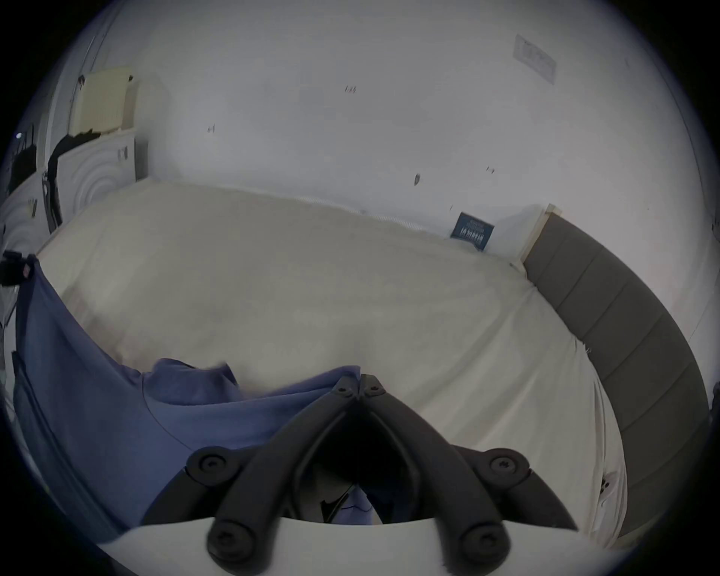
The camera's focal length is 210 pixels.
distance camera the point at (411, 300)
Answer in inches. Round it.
Roughly 16 inches.

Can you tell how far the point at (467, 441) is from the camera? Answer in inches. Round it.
Roughly 8 inches.

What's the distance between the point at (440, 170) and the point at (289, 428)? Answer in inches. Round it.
Roughly 35 inches.

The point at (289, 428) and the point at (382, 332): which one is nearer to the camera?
The point at (289, 428).

